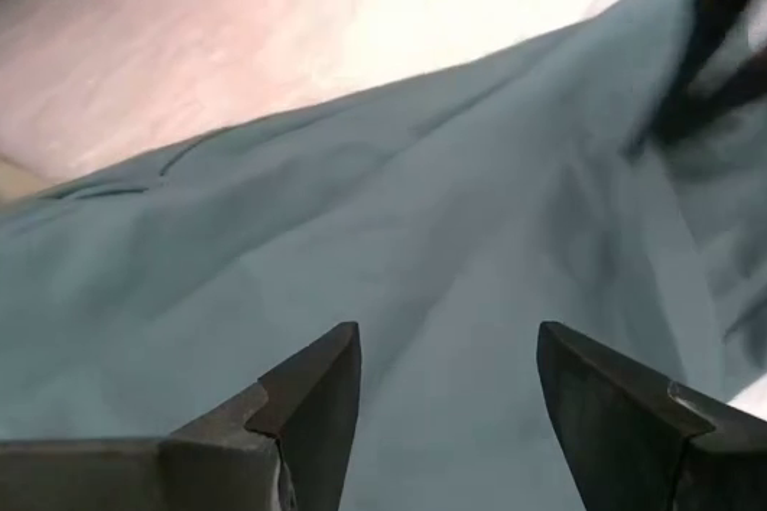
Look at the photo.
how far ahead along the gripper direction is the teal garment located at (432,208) 14.1 centimeters along the approach axis.
